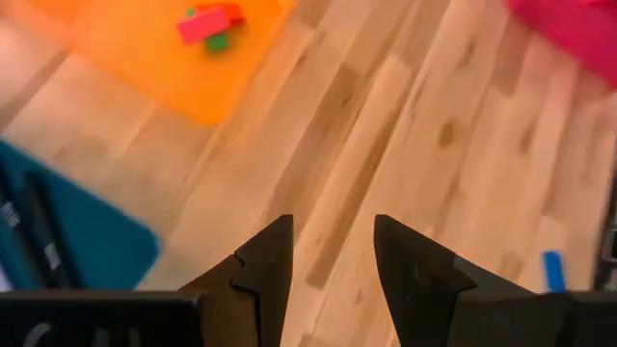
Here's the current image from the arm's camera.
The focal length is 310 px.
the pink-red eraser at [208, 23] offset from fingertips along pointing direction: 23.7 centimeters
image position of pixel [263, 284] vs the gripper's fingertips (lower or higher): lower
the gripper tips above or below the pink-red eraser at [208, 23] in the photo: below
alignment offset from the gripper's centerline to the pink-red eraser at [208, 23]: left: 11.0 centimeters; up: 9.2 centimeters
